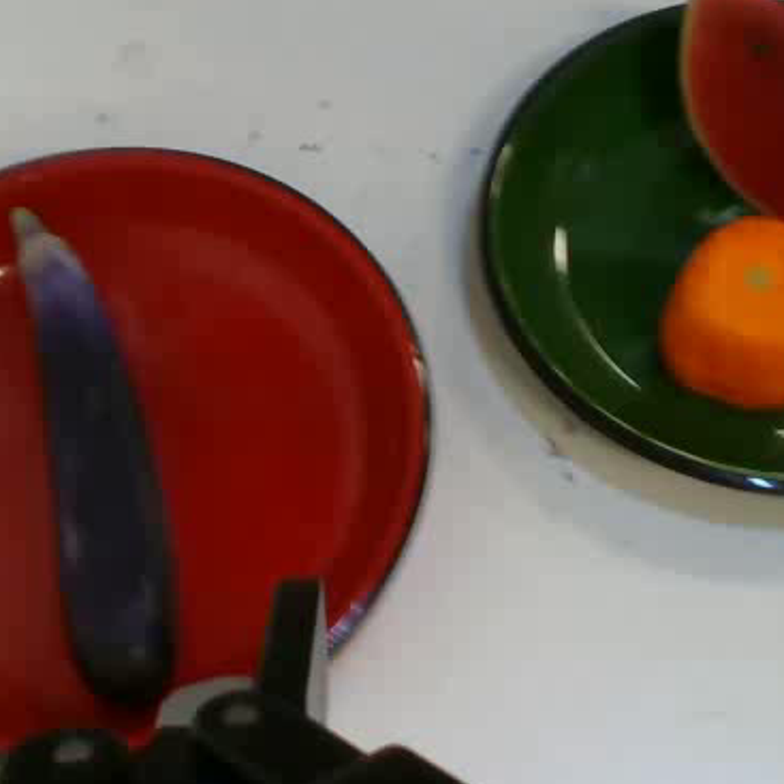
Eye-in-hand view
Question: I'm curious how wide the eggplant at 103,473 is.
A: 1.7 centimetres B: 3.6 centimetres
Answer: B

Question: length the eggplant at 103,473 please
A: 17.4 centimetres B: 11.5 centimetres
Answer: A

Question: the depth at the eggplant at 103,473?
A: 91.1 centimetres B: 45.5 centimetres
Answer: B

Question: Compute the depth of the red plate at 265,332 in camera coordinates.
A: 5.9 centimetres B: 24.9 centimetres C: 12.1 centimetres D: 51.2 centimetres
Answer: D

